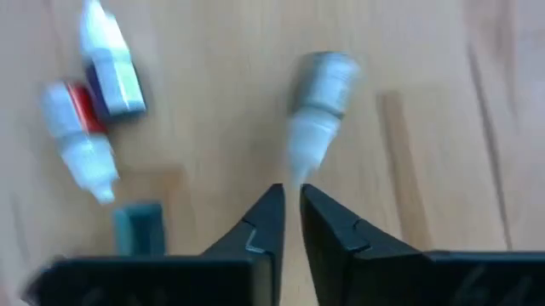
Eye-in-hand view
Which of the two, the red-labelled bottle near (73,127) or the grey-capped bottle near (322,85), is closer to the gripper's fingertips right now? the grey-capped bottle
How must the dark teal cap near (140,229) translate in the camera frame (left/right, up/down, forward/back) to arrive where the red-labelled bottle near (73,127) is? left: 23mm, up: 39mm, back: 5mm
